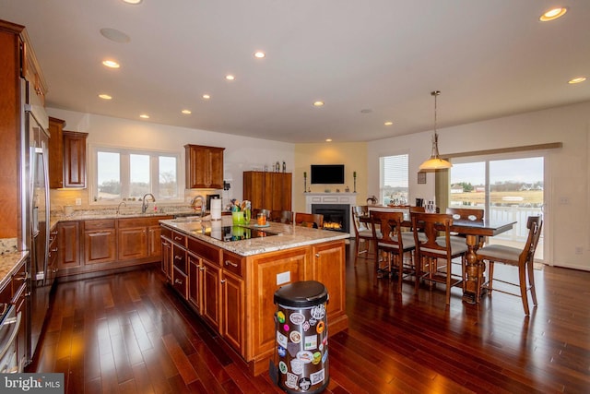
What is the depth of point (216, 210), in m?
3.754
